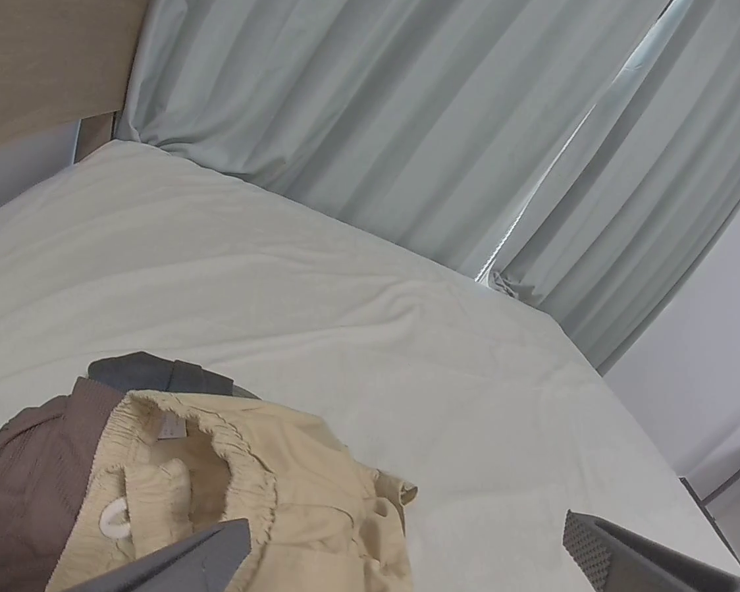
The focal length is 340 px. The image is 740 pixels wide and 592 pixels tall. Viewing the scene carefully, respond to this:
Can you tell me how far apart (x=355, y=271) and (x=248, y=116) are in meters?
0.600

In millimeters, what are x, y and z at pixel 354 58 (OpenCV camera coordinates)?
(-56, -708, 928)

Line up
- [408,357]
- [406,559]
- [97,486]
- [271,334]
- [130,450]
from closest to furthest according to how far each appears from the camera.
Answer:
[97,486]
[130,450]
[406,559]
[271,334]
[408,357]

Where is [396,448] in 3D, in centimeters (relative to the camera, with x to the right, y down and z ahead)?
(3.3, 20.2, 42.2)

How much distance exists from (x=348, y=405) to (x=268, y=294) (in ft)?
0.815

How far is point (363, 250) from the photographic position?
1.028 metres

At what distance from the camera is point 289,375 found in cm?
44.7

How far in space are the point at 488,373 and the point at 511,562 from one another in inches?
17.91

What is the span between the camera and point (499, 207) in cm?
128.6

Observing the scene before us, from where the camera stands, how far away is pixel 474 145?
3.722 ft

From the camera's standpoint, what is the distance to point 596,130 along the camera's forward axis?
1.131 m

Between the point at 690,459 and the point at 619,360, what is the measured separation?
82.9 cm

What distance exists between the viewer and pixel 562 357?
1181mm

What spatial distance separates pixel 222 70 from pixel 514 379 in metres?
1.175

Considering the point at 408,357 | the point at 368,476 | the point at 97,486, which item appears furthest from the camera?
the point at 408,357

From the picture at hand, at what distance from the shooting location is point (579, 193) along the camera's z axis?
4.174 ft

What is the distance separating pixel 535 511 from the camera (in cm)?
42.3

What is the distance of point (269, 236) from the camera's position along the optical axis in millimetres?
793

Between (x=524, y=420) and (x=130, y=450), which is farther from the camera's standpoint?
(x=524, y=420)

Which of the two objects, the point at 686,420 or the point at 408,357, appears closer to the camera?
the point at 408,357

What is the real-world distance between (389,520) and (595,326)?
1952 millimetres

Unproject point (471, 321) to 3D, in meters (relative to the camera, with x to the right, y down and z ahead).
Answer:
(0.300, 0.070, 0.980)

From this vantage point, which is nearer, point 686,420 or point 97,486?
point 97,486
